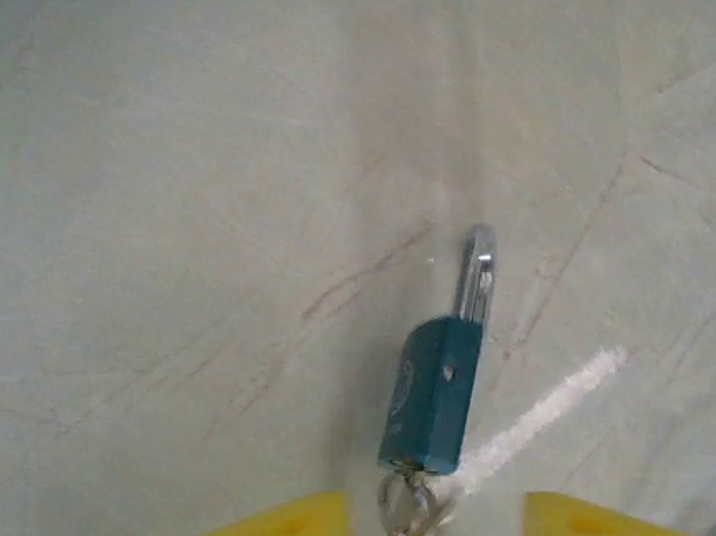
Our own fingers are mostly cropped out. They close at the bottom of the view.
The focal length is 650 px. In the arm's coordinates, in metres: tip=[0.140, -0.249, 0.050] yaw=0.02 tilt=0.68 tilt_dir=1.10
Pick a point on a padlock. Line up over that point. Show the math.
Padlock: pixel (437, 387)
Spot straight below the gripper: (369, 486)
Error right in the picture ~ 0.007 m
Error up in the picture ~ 0.019 m
Picture right, in the arm's axes = (cos(yaw), sin(yaw)) = (cos(0.02), sin(0.02)) = (1.000, 0.020)
Picture up, in the arm's axes = (-sin(yaw), cos(yaw)) = (-0.020, 1.000)
Move = error right * picture right + error up * picture up = 0.007 * (1.000, 0.020) + 0.019 * (-0.020, 1.000) = (0.007, 0.019) m
Goal = tip + move = (0.140, -0.249) + (0.007, 0.019) = (0.147, -0.230) m
Length of the move = sqrt(0.007**2 + 0.019**2) = 0.02025 m
Lined up already (within 0.02 m)? 0.02025 >= 0.02, so no
